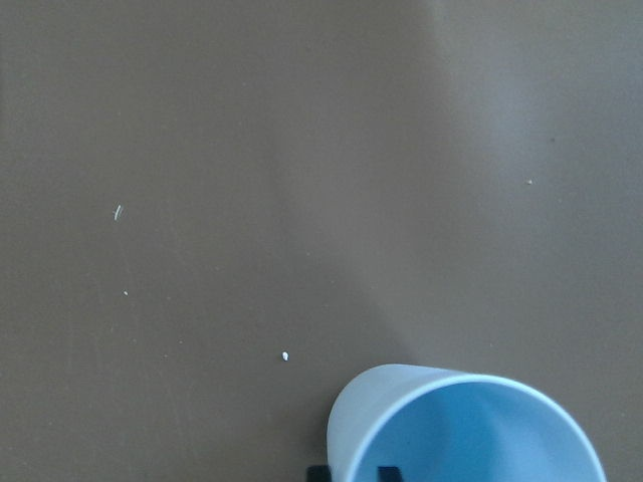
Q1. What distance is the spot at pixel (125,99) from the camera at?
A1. 217mm

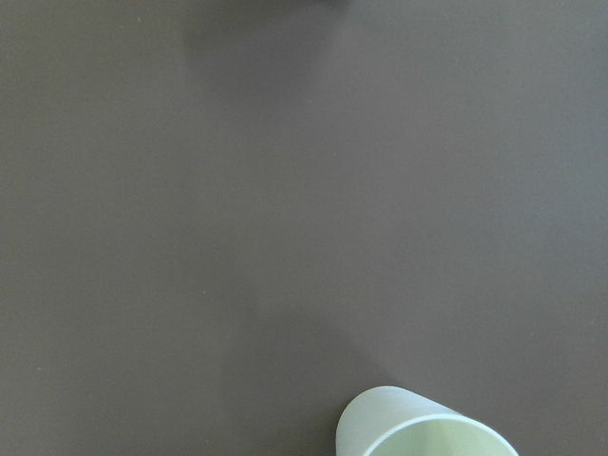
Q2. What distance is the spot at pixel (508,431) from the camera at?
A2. 261mm

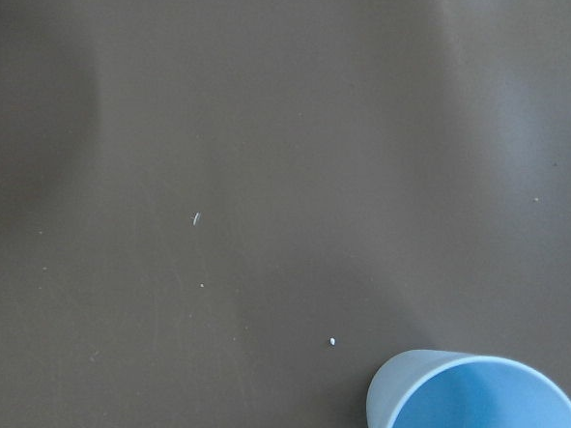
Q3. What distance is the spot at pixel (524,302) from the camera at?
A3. 242mm

